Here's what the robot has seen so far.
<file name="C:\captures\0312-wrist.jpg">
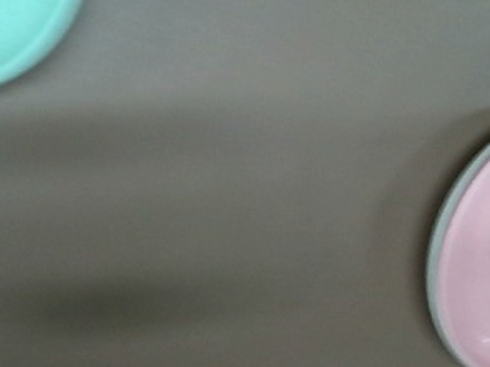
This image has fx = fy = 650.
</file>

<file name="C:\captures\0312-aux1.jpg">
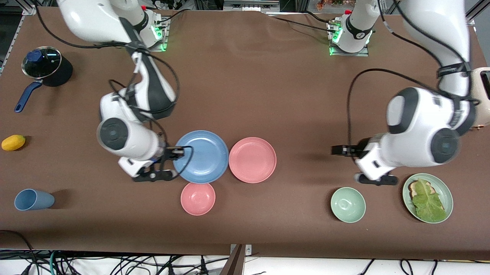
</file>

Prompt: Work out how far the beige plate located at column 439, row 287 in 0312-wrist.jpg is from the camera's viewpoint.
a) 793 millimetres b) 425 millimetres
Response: b)

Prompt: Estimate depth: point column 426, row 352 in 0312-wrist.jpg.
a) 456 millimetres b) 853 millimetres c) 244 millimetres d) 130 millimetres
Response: a)

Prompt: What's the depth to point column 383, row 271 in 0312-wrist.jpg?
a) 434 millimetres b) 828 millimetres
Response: a)

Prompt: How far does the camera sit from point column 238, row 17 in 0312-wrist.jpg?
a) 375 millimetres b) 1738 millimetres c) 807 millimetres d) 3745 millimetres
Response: a)

